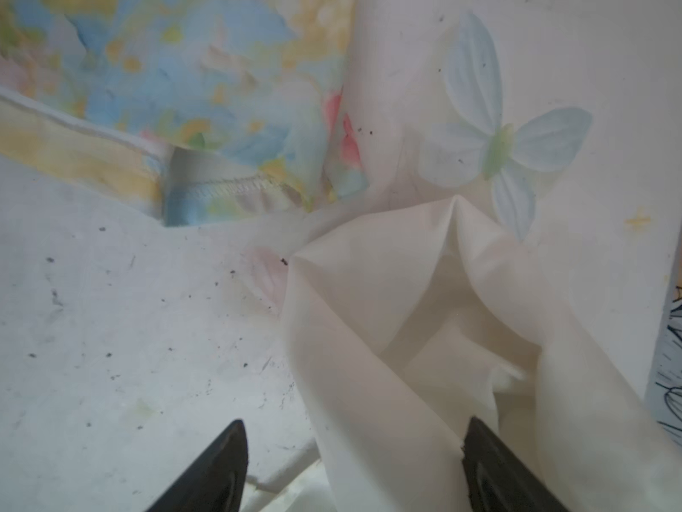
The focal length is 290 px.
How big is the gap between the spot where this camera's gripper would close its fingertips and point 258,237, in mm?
91

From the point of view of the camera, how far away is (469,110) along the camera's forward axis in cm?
15.7

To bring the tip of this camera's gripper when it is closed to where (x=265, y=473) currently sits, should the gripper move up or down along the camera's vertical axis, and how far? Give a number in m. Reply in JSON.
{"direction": "down", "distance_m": 0.056}

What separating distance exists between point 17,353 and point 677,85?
39.6 centimetres

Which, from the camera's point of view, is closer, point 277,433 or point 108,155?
point 108,155

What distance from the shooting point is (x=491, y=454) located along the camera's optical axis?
0.227 feet

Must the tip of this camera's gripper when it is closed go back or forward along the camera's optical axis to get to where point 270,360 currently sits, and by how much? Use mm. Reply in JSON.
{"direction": "forward", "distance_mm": 56}

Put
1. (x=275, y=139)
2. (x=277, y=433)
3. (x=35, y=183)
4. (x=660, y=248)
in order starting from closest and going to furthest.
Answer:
(x=275, y=139) < (x=35, y=183) < (x=277, y=433) < (x=660, y=248)

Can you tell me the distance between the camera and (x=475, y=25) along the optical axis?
0.154 meters

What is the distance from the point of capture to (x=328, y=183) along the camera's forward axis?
0.450 ft

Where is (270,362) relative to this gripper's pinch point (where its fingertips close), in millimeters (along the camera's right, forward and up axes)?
(-40, 57, 3)

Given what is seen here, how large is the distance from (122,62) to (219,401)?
0.453 ft

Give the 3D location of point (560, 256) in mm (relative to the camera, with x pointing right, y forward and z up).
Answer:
(145, 180, -1)

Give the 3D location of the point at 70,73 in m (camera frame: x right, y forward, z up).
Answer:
(-0.096, 0.111, 0.061)

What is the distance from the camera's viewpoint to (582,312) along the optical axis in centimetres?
18.9

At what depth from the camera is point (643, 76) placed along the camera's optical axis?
17.9 cm

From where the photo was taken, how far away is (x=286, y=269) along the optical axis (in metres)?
0.145

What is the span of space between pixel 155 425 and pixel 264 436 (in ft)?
0.171

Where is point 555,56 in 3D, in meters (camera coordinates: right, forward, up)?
(0.125, 0.165, 0.108)

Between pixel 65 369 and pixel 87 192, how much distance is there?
74 millimetres

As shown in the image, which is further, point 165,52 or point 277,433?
point 277,433

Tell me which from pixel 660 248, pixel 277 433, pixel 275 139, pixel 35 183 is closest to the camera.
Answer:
pixel 275 139

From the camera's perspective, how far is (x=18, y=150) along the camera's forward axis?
0.377ft

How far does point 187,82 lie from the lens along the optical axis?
104mm

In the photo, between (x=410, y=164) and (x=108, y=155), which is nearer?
(x=108, y=155)

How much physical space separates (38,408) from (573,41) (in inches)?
12.88

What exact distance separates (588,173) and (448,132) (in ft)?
0.341
